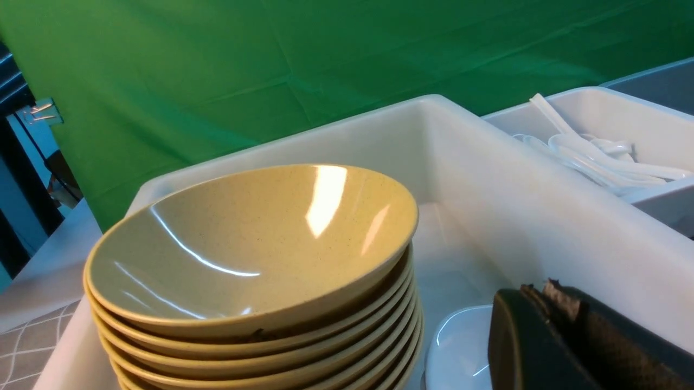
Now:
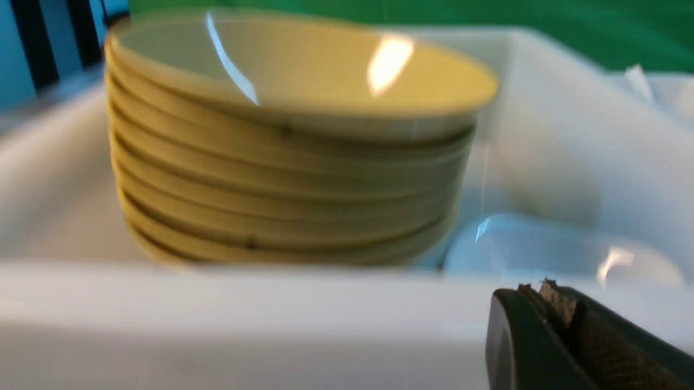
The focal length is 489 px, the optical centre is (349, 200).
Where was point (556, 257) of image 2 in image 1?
hidden
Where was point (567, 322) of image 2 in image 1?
on the gripper
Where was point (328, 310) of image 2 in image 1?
out of view
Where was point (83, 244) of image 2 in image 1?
out of view
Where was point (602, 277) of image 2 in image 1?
hidden
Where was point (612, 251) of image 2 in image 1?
hidden
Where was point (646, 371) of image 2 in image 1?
on the gripper
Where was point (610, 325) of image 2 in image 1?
on the gripper
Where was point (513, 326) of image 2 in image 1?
on the gripper
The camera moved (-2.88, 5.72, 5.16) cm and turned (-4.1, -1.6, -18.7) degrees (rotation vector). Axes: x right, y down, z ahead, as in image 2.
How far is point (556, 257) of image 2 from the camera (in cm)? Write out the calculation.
Match in image 1: hidden, so can't triangulate
Estimated depth: about 30.0 cm
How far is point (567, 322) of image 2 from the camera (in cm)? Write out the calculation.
Match in image 1: it moves with the camera, so can't triangulate
Estimated depth: about 9.9 cm
